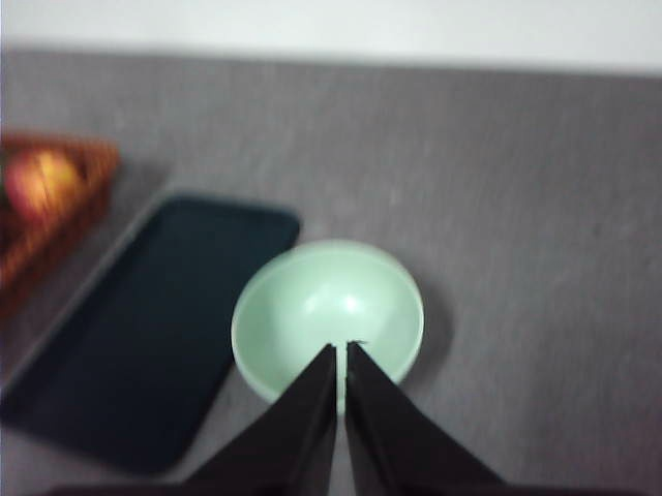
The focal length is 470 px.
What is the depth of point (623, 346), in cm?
35.1
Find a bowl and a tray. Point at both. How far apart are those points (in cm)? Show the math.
Bowl: pixel (326, 311), depth ≈ 40.2 cm
Tray: pixel (146, 331), depth ≈ 39.9 cm
Difference across the image ≈ 15.3 cm
Depth difference = 40.2 − 39.9 = 0.3 cm
Distance = √(difference across the image² + depth difference²) = √(15.3² + 0.3²) = 15.3 cm
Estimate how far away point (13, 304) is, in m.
0.425
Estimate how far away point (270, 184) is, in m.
0.506
